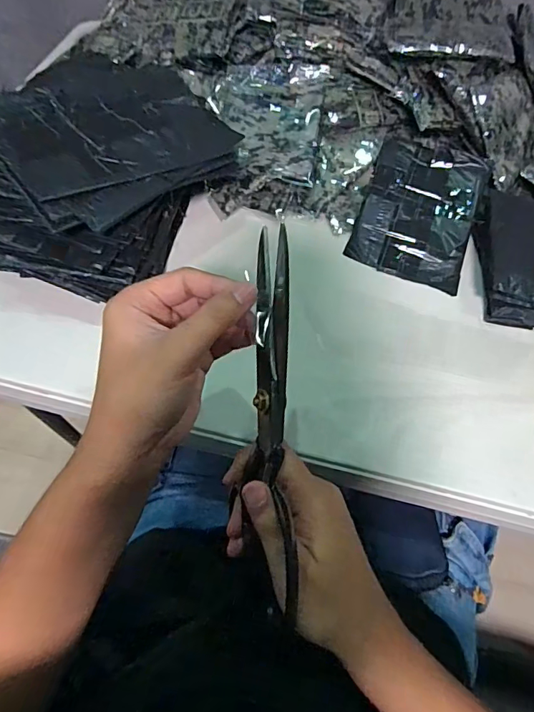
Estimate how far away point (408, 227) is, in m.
0.529
